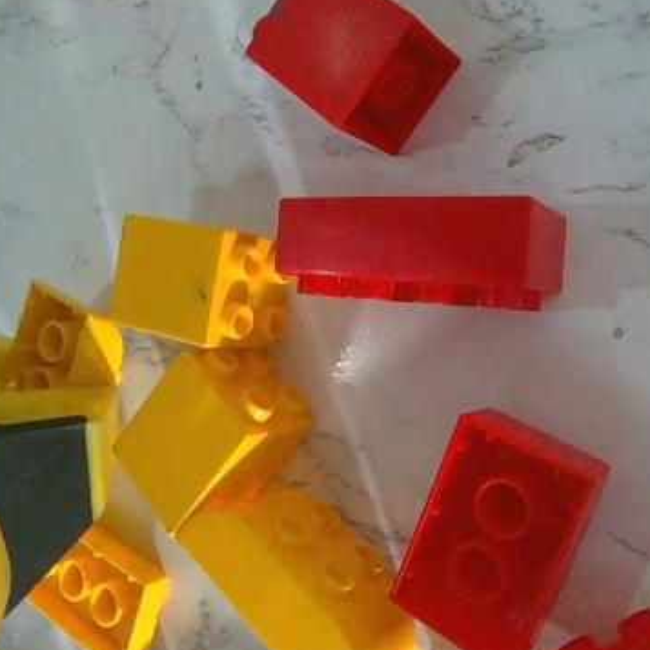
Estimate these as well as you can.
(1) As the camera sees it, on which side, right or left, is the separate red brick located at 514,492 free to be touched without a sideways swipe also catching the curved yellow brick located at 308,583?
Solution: right
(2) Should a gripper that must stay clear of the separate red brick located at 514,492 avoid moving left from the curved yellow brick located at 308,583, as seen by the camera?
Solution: no
